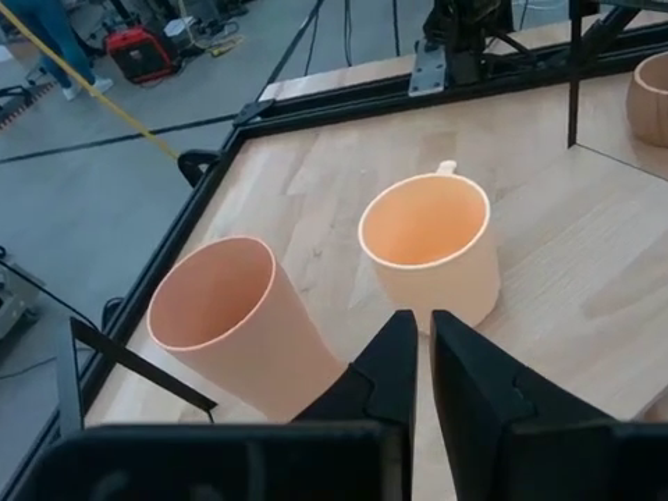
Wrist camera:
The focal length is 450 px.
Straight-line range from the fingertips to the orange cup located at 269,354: sixteen centimetres.
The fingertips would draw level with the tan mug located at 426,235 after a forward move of twenty-three centimetres.
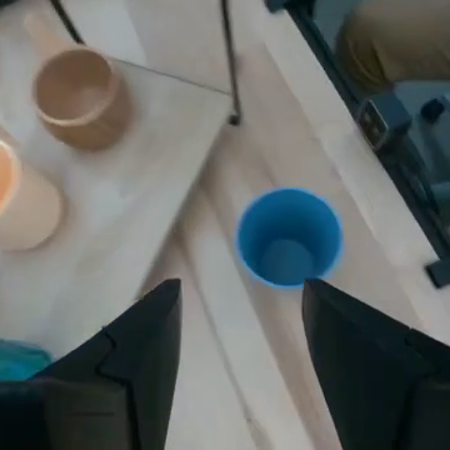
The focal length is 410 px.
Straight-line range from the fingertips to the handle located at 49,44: thirty-nine centimetres.
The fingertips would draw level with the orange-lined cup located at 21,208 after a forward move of twenty-four centimetres.
